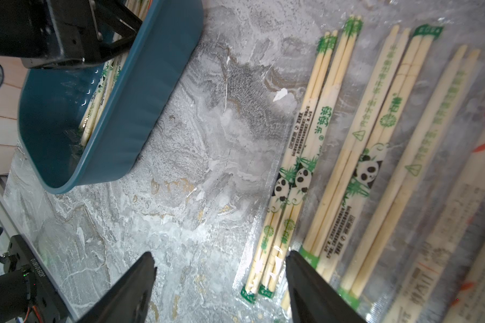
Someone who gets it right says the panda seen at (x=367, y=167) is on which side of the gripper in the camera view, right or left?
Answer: right
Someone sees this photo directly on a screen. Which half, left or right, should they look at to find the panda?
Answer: right
